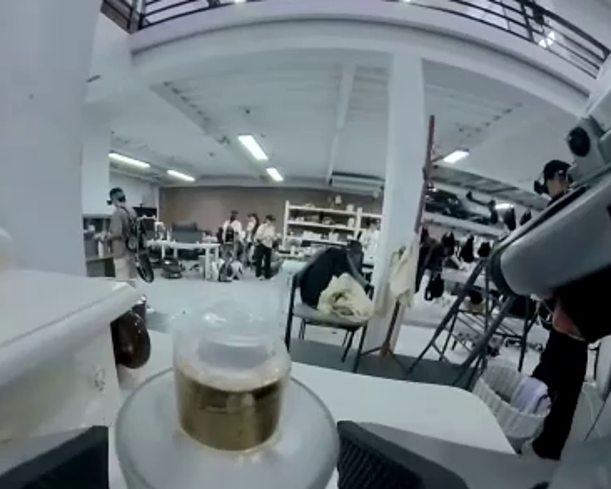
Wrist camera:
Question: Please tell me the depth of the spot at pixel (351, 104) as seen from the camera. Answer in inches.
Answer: approximately 119.6 inches

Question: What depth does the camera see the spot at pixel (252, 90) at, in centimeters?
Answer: approximately 281.6 centimeters

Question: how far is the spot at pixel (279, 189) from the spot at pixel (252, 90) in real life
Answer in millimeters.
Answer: approximately 2547 millimeters

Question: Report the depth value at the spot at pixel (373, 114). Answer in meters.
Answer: approximately 3.228 meters

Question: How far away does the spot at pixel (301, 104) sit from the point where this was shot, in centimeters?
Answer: approximately 312.4 centimeters

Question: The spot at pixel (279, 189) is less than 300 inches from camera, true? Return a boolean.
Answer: true

